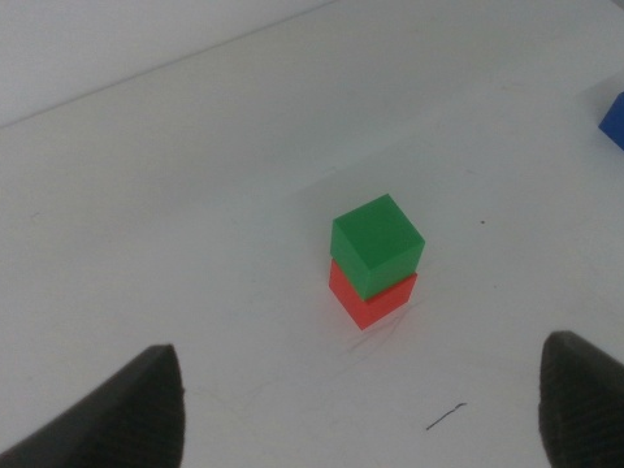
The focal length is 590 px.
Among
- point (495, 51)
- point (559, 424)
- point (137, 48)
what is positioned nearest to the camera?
point (559, 424)

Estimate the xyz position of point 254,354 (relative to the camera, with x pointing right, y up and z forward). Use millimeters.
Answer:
(-47, -99, 489)

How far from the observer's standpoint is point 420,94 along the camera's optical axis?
2.129 feet

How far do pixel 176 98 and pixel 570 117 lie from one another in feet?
1.404

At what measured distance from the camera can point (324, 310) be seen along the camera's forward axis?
20.06 inches

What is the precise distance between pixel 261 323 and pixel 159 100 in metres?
0.291

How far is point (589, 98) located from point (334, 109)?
11.17 inches

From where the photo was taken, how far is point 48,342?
50.0cm

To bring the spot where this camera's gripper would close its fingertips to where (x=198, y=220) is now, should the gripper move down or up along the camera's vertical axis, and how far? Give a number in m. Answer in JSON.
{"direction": "up", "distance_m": 0.042}

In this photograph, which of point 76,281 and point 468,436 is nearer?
point 468,436

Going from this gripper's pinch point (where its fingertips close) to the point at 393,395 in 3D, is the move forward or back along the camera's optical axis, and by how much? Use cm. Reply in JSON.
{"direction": "forward", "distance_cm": 34.8}

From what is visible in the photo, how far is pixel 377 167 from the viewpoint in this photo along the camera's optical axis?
23.43 inches

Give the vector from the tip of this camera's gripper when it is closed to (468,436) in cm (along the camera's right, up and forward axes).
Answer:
(10.9, -12.7, 32.9)

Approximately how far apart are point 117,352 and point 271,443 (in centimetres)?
14.8

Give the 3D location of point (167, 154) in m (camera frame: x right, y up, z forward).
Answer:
(-0.146, 0.081, 0.610)

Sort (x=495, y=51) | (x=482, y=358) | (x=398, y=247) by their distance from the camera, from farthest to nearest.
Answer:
(x=495, y=51) > (x=482, y=358) > (x=398, y=247)

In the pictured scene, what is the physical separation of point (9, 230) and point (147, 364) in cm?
51.8

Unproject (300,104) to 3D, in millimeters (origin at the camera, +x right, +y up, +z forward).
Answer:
(-12, 141, 645)

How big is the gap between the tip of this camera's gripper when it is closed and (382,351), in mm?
378

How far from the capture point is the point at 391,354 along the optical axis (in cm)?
48.5

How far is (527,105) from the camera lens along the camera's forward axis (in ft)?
2.081

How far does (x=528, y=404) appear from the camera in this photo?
1.502 feet

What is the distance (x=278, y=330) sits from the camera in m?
0.500

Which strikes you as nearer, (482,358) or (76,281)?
(482,358)

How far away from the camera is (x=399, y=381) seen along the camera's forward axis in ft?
1.549

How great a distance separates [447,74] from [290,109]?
0.186m
